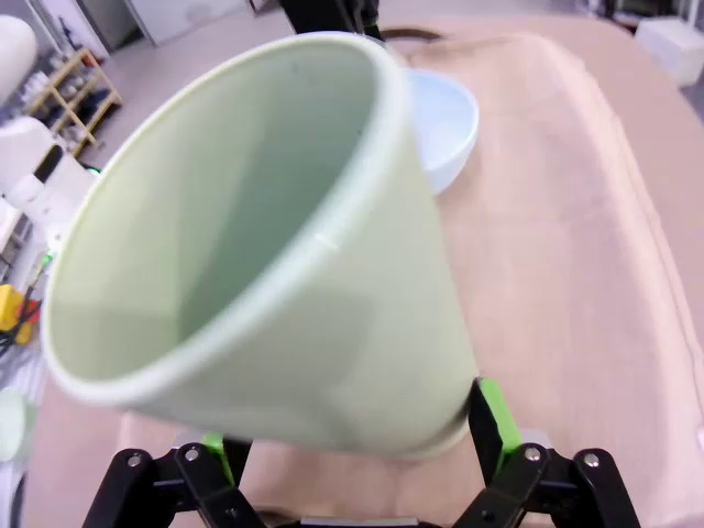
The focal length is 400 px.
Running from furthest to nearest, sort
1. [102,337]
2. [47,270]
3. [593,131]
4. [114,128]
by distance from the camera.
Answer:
[114,128]
[47,270]
[593,131]
[102,337]

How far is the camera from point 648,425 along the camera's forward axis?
0.147m

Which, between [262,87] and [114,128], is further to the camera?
[114,128]

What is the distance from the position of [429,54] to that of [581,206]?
218 millimetres

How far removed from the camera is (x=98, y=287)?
0.084 m

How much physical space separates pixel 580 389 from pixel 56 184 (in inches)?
23.22

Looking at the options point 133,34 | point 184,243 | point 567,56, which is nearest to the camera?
point 184,243

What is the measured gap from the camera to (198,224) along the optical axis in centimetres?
10.9

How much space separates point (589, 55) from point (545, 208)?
0.236 meters

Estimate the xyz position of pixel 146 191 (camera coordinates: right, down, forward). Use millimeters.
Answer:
(-57, -22, 97)

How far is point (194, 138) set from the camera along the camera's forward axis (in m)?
0.099

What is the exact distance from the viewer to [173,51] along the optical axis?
2923 millimetres

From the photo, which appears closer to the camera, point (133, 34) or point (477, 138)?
point (477, 138)

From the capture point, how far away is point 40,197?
0.399 metres

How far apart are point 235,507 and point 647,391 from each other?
7.40 inches

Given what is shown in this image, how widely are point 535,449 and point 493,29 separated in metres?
0.429

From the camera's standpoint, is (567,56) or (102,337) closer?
(102,337)

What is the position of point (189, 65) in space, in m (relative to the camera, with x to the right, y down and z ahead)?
(-1.278, -1.587, 2.576)

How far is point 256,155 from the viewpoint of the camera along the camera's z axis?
107 mm

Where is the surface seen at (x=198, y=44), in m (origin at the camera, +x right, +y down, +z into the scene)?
(-1.350, -1.948, 2.824)

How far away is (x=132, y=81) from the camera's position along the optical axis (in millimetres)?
2816

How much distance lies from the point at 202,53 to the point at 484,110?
123.86 inches

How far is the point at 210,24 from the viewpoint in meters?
3.060
